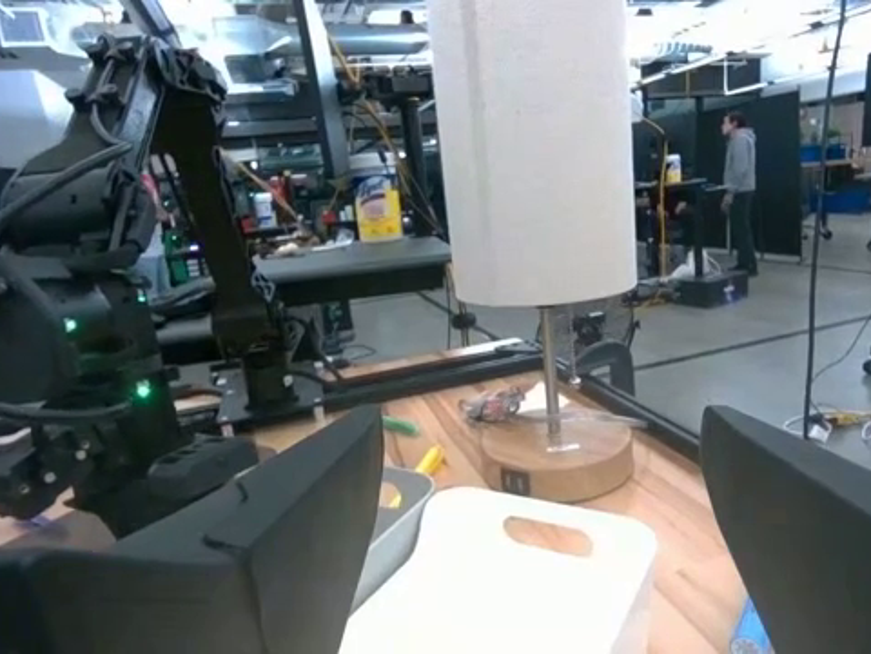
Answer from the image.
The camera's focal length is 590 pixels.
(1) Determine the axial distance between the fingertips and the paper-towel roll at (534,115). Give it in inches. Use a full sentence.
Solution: In the gripper's forward direction, the gap from the tips to the paper-towel roll at (534,115) measures 12.9 in.
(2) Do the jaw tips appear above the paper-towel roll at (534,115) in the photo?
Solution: No.
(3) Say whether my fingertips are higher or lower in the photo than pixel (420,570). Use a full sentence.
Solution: The fingertips are higher in the photo.
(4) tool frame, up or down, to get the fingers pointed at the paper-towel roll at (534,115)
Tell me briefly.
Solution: Go up.
